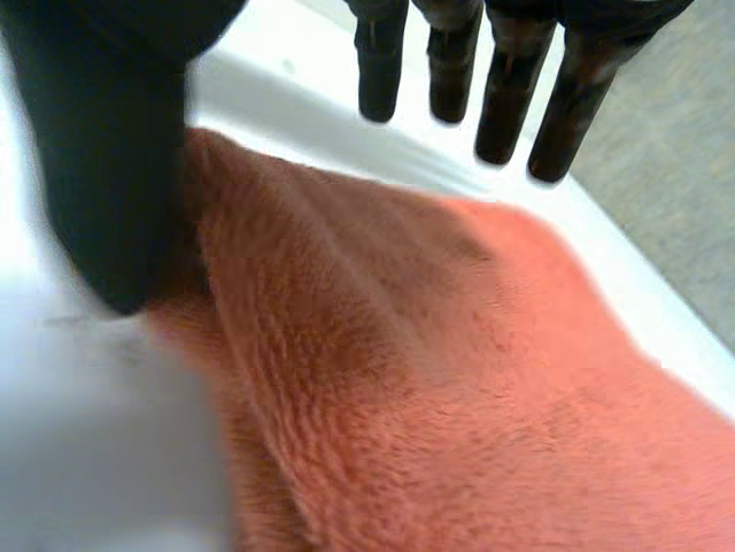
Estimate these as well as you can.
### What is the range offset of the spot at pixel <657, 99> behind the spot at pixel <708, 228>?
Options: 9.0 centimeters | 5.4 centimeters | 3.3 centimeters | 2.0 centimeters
9.0 centimeters

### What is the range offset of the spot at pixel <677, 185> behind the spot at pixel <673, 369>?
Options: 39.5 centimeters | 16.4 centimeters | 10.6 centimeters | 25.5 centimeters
25.5 centimeters

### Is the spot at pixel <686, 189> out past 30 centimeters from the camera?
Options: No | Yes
Yes

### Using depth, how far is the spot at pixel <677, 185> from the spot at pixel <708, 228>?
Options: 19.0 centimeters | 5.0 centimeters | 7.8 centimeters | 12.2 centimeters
7.8 centimeters

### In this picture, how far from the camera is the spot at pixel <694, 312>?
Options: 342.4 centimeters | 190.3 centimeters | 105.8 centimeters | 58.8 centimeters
58.8 centimeters

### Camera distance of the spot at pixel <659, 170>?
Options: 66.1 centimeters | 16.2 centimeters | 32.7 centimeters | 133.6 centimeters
66.1 centimeters

